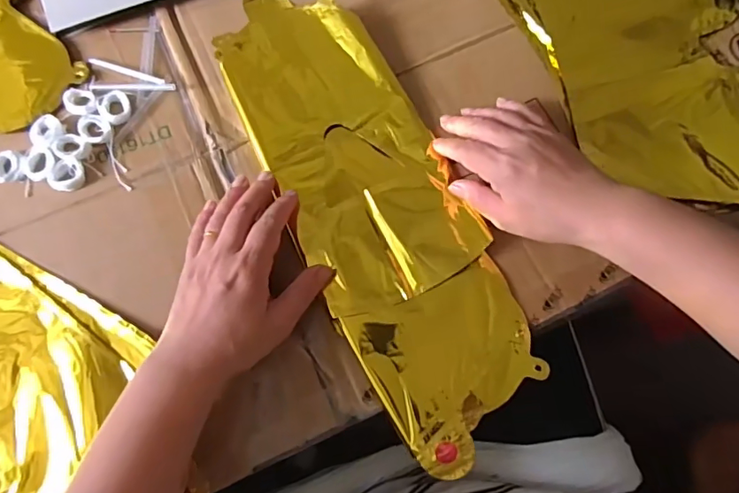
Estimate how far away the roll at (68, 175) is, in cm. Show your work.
Edge pixels: (46, 176), (85, 176)
True size ≈ 3.2 cm
Size in the image = 85 − 46 = 39 px
Focal length ≈ 510 px
Distance from the camera = focal length × true size / size in the image = 510 × 3.2 / 39 = 41.8 cm
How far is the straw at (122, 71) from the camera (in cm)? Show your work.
Edge pixels: (87, 61), (165, 80)
True size ≈ 7.2 cm
Size in the image = √((165 − 87)² + (80 − 61)²) = 80 px
Distance from the camera = focal length × true size / size in the image = 510 × 7.2 / 80 = 45.9 cm
